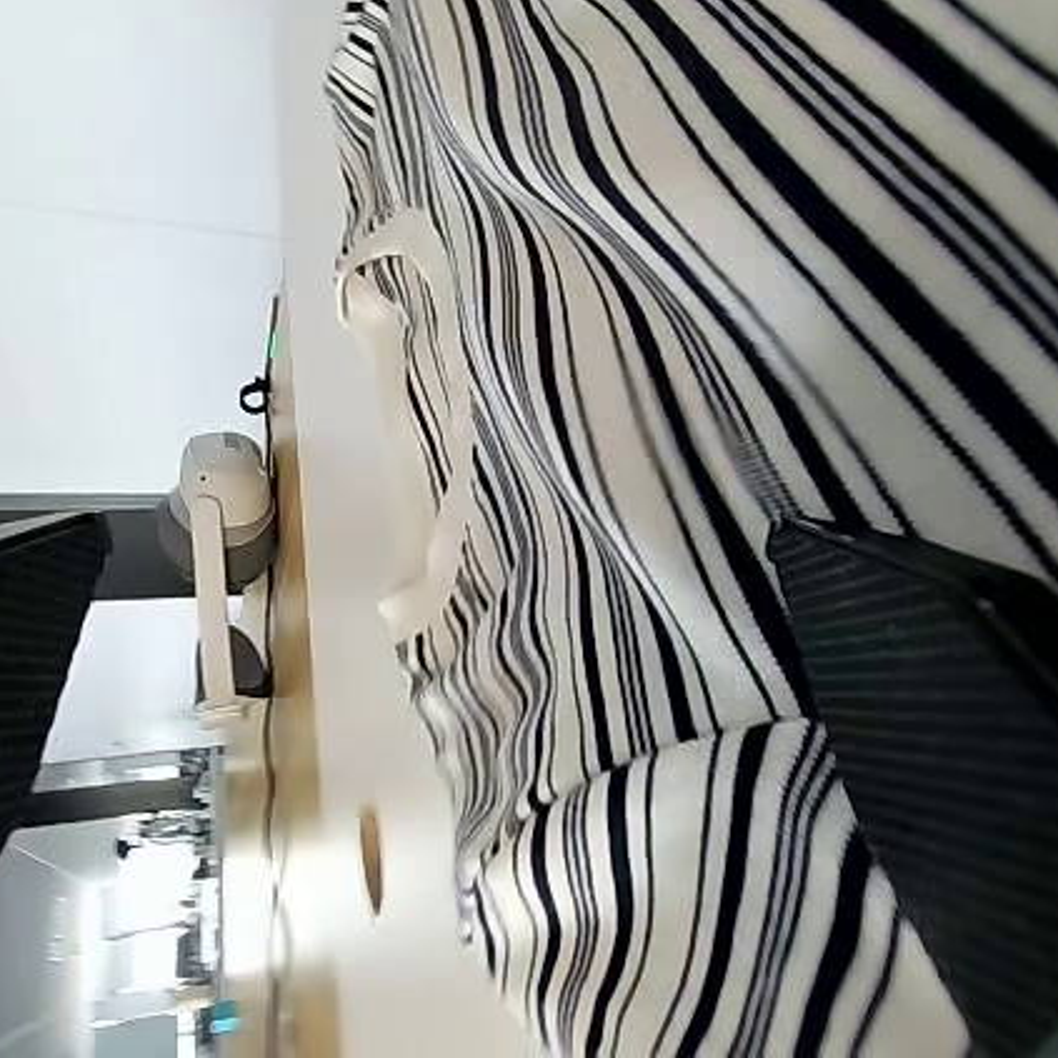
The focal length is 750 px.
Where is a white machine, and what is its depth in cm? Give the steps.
Location: (218, 518)
Endpoints: (208, 433), (234, 715)
Span in pixels = √((234 − 208)² + (715 − 433)²) = 283 px
True span ≈ 26.9 cm
Distance from the camera = focal length × true span ÷ span in pixels = 750 × 26.9 ÷ 283 = 71.3 cm
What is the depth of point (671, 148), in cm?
13.5
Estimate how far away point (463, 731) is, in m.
0.208
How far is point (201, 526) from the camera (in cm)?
68.1
